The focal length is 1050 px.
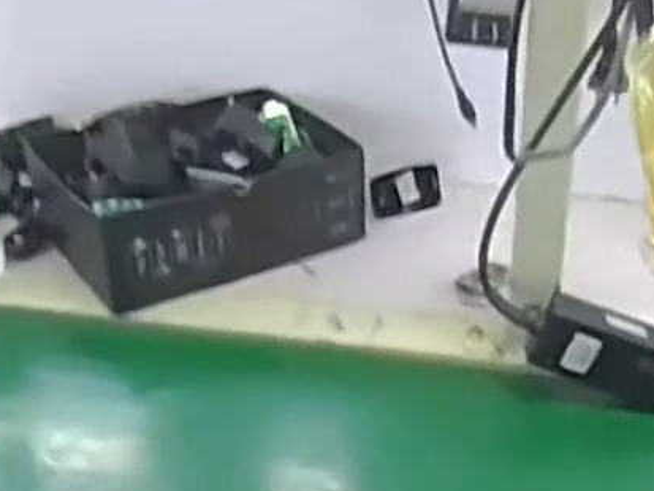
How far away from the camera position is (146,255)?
842 millimetres

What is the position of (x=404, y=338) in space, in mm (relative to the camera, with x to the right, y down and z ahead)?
(61, 73, 828)

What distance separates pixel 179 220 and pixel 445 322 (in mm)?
227

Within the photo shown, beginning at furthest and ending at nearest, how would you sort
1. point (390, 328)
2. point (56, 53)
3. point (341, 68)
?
point (56, 53) > point (341, 68) > point (390, 328)

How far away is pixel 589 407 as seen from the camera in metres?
0.772

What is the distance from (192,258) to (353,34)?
1.056 feet

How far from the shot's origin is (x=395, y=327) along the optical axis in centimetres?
83.5

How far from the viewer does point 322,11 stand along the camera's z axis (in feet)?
3.503

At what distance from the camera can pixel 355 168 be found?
91.8 cm

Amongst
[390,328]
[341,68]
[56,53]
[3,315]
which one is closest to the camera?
[390,328]

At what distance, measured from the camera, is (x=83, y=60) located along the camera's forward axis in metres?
1.178

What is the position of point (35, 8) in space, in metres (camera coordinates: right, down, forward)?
(-0.315, -0.257, 1.167)

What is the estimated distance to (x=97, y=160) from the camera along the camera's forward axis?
912 mm

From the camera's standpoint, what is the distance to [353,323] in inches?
33.03

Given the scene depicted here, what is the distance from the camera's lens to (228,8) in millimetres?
1113

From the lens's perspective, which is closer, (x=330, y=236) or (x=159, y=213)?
(x=159, y=213)

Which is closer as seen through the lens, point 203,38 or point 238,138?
point 238,138

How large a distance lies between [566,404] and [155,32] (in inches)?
24.56

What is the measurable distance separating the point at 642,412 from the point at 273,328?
0.294m

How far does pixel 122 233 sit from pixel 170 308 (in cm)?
7.5

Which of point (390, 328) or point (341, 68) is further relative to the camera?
point (341, 68)

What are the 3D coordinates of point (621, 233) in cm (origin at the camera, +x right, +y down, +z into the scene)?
(27.1, -1.1, 95.0)

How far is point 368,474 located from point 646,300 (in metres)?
0.328
